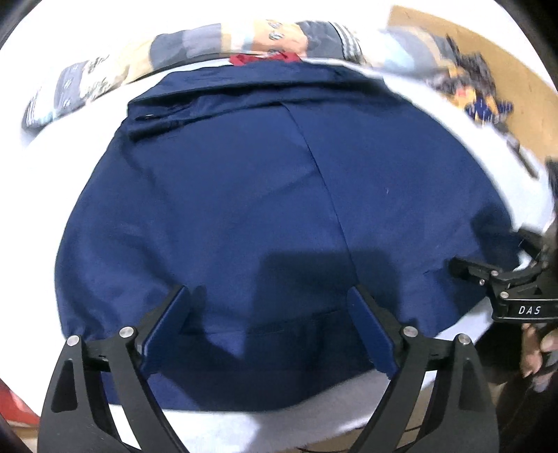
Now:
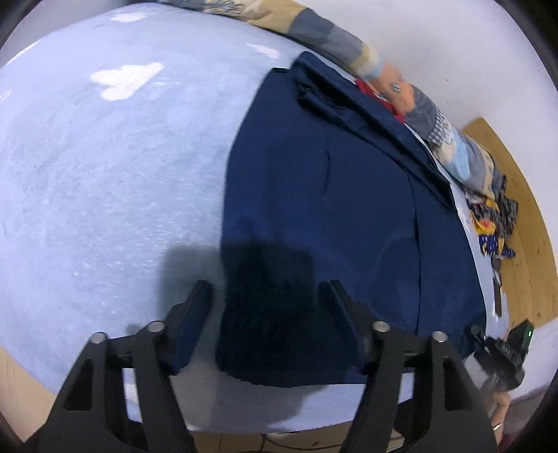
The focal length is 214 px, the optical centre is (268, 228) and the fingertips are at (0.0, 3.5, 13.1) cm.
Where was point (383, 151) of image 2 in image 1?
[248, 106]
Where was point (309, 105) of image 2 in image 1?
[140, 134]
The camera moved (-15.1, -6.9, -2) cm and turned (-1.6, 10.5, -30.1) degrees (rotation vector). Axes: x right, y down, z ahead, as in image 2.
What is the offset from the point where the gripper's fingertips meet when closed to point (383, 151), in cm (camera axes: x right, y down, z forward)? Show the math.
Same point in image 1: (248, 106)
Lens distortion: too large to triangulate
Depth ≈ 25.8 cm
Right of the camera ≈ 16.3 cm
Down from the camera ≈ -11.0 cm
Offset = (right, down, depth) - fingertips = (16.3, -11.0, 25.8) - (0.0, 3.5, 13.1) = (16.3, -14.5, 12.7) cm
Is that point where the fingertips would close? no
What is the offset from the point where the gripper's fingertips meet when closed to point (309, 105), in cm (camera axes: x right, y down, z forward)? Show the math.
Same point in image 1: (140, 134)
Lens distortion: too large to triangulate
Depth ≈ 21.3 cm
Right of the camera ≈ 4.7 cm
Down from the camera ≈ -14.1 cm
Offset = (right, down, depth) - fingertips = (4.7, -14.1, 21.3) - (0.0, 3.5, 13.1) = (4.7, -17.6, 8.2) cm
Is that point where the fingertips would close? no
